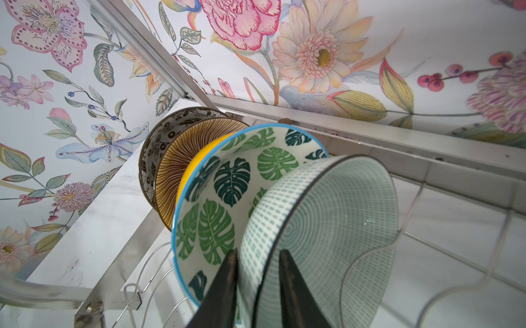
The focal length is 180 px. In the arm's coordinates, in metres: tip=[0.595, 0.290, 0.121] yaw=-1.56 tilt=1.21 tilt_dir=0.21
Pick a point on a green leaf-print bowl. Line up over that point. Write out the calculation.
Green leaf-print bowl: at (245, 164)
Going straight down, the gripper lands at: (310, 287)
Error right in the image ≈ -0.015 m
Error up in the image ≈ 0.071 m
Image right, in the arm's axes = (cos(yaw), sin(yaw)) = (cos(-1.56), sin(-1.56)) = (0.011, -1.000)
Image up, in the arm's axes = (-sin(yaw), cos(yaw)) = (1.000, 0.011)
Move = error right · image right + error up · image up = -0.015 · (0.011, -1.000) + 0.071 · (1.000, 0.011) = (0.071, 0.016) m
Target = tip + move = (0.595, 0.290) + (0.071, 0.016) = (0.666, 0.306) m
Length of the move = √(0.071² + 0.016²) = 0.073 m
Lined up already (within 0.02 m)? 0.073 ≥ 0.02, so no
